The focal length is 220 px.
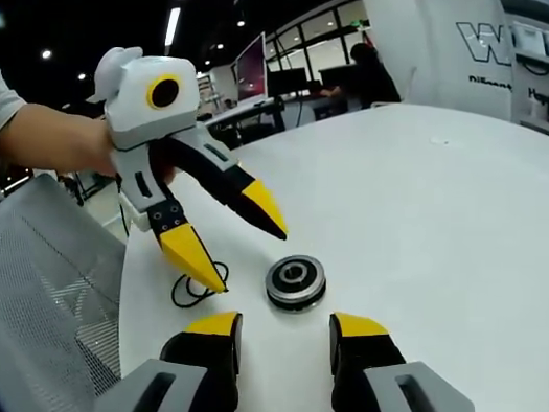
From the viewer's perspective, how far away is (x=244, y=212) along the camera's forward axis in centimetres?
16.8

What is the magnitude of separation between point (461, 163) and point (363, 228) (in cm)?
23.4

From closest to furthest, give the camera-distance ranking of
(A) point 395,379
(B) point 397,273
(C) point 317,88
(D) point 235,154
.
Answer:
(A) point 395,379 < (B) point 397,273 < (D) point 235,154 < (C) point 317,88

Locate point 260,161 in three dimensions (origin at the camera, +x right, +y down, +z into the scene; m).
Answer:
(-0.028, -0.091, 0.448)

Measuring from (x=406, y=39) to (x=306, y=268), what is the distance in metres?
2.33

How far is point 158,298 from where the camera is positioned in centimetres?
17.7

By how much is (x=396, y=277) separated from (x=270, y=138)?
0.56m

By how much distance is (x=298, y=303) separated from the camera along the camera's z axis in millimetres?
131

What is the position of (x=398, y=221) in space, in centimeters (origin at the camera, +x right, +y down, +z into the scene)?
(12.1, 1.5, 19.0)

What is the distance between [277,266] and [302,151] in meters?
0.33

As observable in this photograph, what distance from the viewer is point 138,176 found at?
134 mm

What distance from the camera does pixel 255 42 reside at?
594 millimetres

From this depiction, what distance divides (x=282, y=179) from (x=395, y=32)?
88.52 inches

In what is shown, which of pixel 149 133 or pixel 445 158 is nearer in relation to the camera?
pixel 149 133

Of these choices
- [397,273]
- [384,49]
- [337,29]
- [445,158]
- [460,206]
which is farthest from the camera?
[337,29]

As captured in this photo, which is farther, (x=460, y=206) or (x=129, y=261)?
(x=129, y=261)

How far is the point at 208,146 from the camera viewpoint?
0.17m

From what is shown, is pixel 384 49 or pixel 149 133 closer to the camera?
pixel 149 133

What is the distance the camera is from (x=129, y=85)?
11.3cm

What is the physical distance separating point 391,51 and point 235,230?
7.645ft

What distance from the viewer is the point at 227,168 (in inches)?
6.57

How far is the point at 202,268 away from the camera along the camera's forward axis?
4.64 inches

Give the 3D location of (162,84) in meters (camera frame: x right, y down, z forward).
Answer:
(-0.083, -0.088, 0.129)
